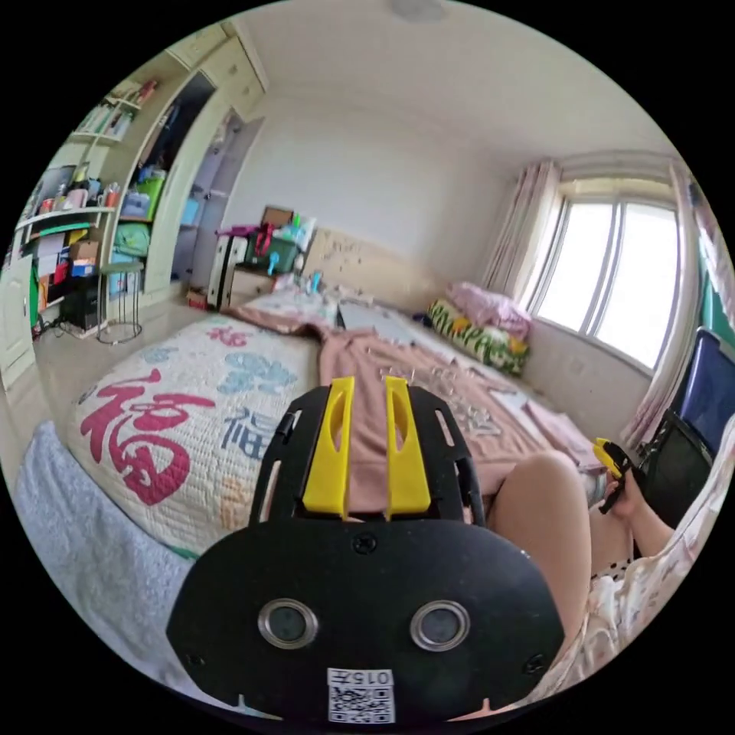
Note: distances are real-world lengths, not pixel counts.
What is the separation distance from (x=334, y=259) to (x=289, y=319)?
2.44 meters

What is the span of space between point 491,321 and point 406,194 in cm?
245.3

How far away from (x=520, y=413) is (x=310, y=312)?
4.721 ft

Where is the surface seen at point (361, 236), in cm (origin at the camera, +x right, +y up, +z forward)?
(-12.1, 212.1, 290.6)

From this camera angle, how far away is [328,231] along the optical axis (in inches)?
109.40

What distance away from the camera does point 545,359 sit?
2011 mm

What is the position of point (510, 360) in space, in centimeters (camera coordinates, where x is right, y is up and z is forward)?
(161.2, 16.0, 216.6)

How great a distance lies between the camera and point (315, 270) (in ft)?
9.56

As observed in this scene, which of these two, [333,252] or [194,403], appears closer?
[194,403]

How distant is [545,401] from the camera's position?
5.926 ft

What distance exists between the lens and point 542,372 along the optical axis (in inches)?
80.21

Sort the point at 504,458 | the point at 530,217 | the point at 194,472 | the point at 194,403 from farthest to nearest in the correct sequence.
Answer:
the point at 530,217, the point at 504,458, the point at 194,403, the point at 194,472

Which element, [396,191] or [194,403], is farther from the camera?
[396,191]

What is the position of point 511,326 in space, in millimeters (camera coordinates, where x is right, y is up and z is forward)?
(1628, 554, 2122)

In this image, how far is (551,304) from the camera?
2.31m

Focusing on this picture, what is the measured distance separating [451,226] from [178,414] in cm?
406.0

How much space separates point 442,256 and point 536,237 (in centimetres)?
155.2

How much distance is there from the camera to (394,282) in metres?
3.21

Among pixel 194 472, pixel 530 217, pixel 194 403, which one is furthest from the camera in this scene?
pixel 530 217

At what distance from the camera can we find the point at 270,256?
7.801ft

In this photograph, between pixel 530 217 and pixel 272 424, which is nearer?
pixel 272 424

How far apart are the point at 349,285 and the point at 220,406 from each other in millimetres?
3083

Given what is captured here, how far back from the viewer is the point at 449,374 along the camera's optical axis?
1.04 meters
